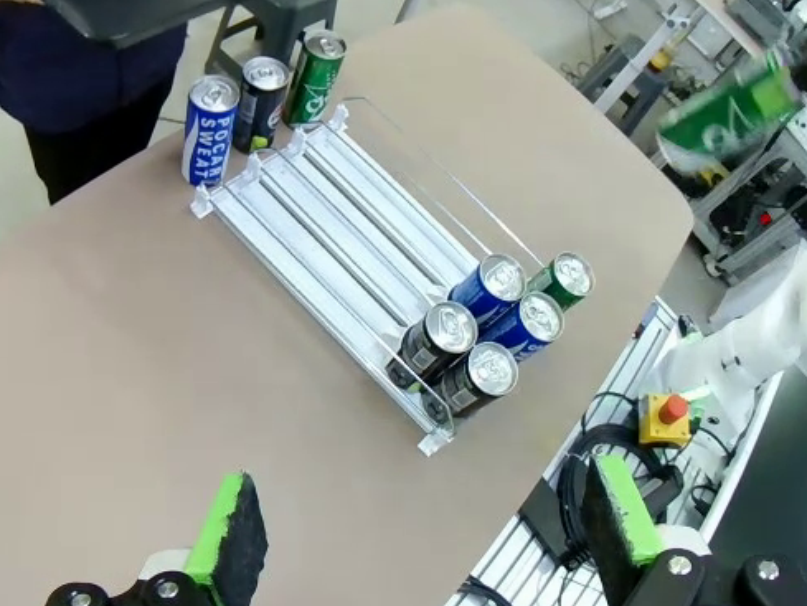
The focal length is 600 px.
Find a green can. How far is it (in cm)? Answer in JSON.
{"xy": [324, 48], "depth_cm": 63.4}
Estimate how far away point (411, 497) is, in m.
0.595
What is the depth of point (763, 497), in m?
0.856
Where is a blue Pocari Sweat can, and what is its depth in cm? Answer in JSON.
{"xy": [494, 288], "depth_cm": 55.7}
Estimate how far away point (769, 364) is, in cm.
77.6
